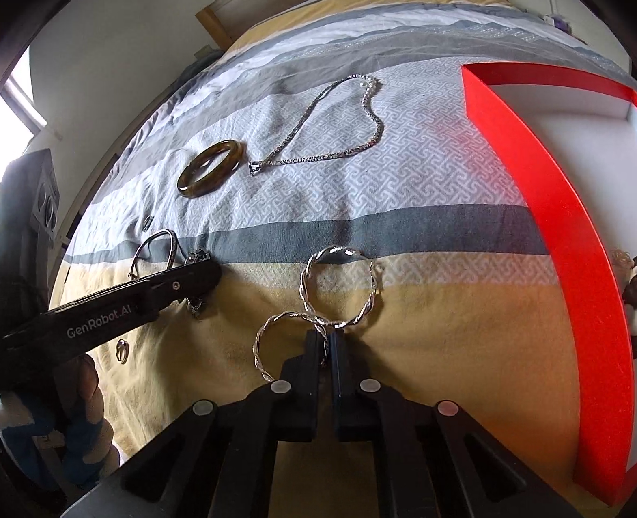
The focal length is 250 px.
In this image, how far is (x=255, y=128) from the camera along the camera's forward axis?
0.704 ft

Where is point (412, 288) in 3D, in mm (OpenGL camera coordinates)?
(37, -11, -93)

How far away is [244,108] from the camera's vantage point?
259 millimetres

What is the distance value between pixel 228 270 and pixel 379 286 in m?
0.088

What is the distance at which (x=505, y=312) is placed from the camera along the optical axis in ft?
0.235

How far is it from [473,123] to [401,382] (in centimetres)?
14.5

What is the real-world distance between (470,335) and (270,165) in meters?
0.165

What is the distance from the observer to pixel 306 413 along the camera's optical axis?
66 mm

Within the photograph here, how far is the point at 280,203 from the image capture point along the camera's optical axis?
14.7 cm

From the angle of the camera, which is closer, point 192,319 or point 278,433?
point 278,433

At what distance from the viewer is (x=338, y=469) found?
69 millimetres

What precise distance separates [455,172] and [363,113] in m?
0.092

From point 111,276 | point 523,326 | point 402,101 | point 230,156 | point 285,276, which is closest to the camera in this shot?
point 523,326

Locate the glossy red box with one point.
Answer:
(562, 224)

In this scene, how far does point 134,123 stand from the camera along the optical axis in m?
1.158

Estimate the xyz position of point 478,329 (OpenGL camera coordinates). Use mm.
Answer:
(58, -25, -74)

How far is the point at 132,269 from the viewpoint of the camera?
20.0 cm

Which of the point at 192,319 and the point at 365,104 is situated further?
the point at 365,104
